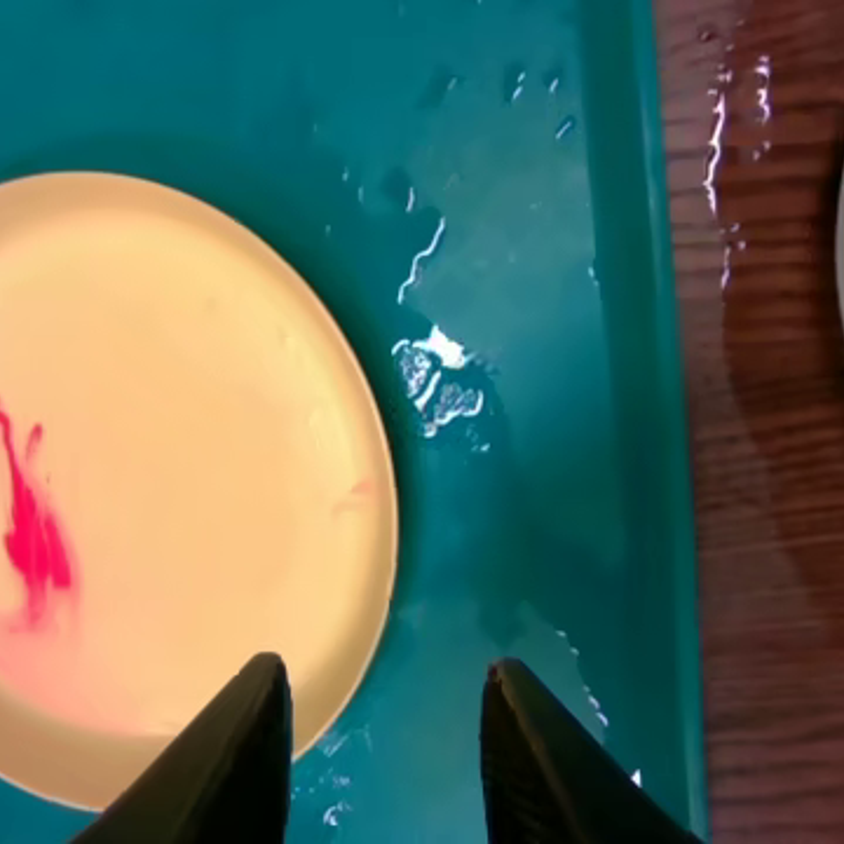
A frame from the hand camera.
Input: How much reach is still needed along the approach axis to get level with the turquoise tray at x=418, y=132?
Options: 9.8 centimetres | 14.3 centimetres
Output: 14.3 centimetres
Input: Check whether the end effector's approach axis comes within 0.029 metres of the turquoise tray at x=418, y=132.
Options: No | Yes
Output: No
